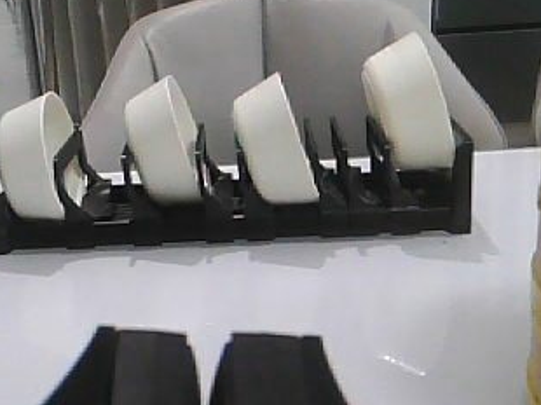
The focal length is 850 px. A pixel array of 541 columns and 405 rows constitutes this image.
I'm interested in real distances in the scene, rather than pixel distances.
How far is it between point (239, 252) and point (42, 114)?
20.3 cm

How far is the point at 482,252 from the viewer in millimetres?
682

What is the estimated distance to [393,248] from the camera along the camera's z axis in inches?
27.39

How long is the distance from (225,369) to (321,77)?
969 millimetres

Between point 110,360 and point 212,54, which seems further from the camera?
point 212,54

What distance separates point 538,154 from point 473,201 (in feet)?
0.564

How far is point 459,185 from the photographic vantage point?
707 mm

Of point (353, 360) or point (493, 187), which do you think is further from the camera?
point (493, 187)

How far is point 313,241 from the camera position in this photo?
71.7 cm

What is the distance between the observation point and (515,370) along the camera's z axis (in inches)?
20.35

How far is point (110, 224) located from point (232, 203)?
0.350 ft

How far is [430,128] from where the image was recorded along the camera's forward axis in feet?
2.290

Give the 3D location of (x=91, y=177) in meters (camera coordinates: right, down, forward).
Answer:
(-0.169, -0.024, 0.798)

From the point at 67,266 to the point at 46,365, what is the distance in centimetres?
15.9

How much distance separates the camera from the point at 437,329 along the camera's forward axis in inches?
22.38

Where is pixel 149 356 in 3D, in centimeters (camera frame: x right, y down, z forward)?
(-1.5, 1.9, 10.7)

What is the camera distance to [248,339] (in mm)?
114

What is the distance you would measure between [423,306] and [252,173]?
0.184 metres

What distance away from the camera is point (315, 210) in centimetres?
71.4

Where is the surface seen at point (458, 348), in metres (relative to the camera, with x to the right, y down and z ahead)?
(0.116, 0.090, 0.543)

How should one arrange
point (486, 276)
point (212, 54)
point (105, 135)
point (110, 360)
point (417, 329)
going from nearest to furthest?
1. point (110, 360)
2. point (417, 329)
3. point (486, 276)
4. point (105, 135)
5. point (212, 54)

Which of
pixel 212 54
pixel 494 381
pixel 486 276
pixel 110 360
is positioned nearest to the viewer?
pixel 110 360
